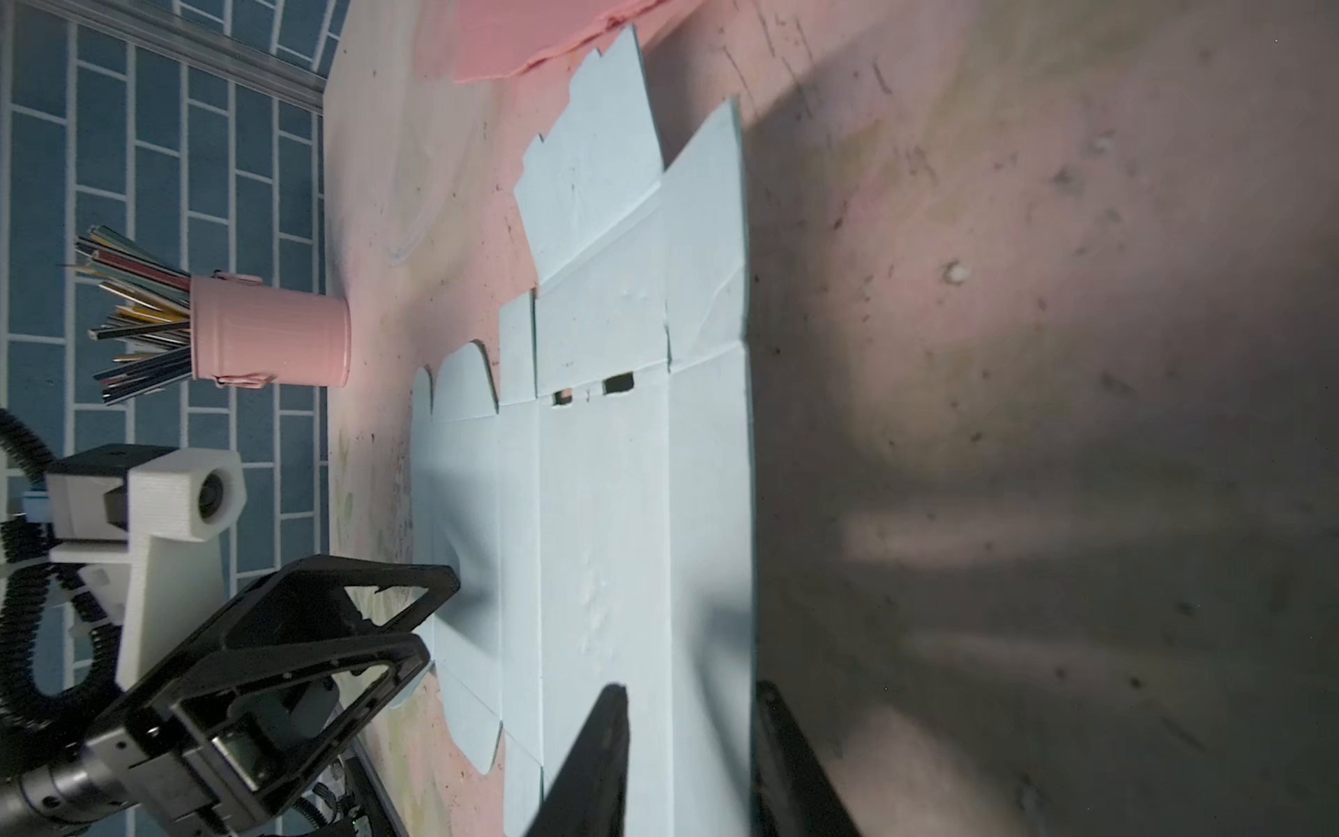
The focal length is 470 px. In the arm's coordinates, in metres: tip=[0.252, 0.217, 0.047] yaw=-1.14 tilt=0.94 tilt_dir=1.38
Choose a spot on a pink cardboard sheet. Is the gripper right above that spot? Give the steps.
Pink cardboard sheet: pixel (509, 33)
Where the gripper would land: (744, 674)
Gap right in the picture: about -0.132 m
Gap up in the picture: about 0.221 m
Picture right, in the arm's axes = (cos(yaw), sin(yaw)) = (cos(-1.14), sin(-1.14)) = (0.418, -0.909)
Picture up, in the arm's axes = (-sin(yaw), cos(yaw)) = (0.909, 0.418)
Move = gap right * picture right + gap up * picture up = -0.132 * (0.418, -0.909) + 0.221 * (0.909, 0.418) = (0.146, 0.212) m
Target = tip + move = (0.252, 0.217) + (0.146, 0.212) = (0.398, 0.429) m
Distance to move = sqrt(0.146^2 + 0.212^2) = 0.257 m
Lined up (within 0.02 m)? 0.257 >= 0.02, so no
